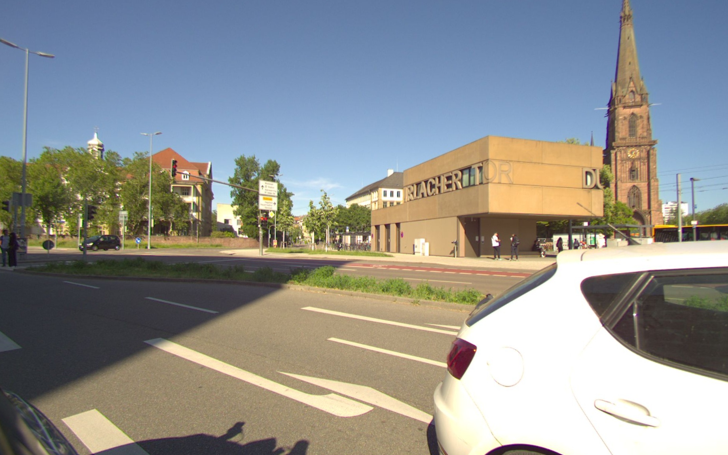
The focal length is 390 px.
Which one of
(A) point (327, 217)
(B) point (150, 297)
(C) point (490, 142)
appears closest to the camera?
(B) point (150, 297)

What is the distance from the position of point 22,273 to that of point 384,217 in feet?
99.1

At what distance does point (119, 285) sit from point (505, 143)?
71.9ft

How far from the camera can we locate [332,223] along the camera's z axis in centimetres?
3588

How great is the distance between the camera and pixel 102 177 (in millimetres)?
74933

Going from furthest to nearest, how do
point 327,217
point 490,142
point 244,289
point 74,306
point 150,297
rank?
point 327,217 > point 490,142 > point 244,289 > point 150,297 > point 74,306

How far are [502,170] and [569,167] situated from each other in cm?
528

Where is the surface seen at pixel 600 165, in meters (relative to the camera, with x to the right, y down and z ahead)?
(16.09, -4.07, 27.28)

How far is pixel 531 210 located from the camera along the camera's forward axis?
83.1ft

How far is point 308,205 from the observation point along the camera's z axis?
43.6 metres

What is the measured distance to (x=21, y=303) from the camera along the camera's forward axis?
8719mm

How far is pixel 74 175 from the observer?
234ft

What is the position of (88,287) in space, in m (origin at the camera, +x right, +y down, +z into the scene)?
(-7.99, 1.70, 11.22)

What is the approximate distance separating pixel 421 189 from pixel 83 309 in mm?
27791

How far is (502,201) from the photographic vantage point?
81.0 ft

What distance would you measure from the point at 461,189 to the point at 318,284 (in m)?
18.5

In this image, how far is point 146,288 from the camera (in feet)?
36.0

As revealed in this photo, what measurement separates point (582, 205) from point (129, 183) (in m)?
80.2

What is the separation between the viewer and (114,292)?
10214 mm

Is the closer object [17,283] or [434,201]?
[17,283]

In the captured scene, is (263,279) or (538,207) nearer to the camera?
(263,279)

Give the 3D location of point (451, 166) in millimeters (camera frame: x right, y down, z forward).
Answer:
(6276, -4232, 28544)

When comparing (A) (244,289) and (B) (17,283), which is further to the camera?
(B) (17,283)
